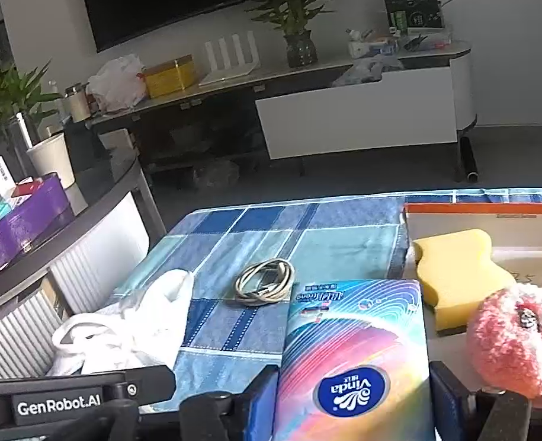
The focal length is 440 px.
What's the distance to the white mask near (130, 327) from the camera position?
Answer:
roughly 199 mm
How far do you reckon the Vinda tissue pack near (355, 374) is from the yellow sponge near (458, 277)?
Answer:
roughly 234 mm
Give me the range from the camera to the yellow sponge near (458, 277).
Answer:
roughly 318 mm
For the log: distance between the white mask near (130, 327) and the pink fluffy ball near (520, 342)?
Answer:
roughly 208 mm
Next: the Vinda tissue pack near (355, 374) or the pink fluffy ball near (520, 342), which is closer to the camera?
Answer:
the Vinda tissue pack
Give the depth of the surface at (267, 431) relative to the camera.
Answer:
roughly 107 mm
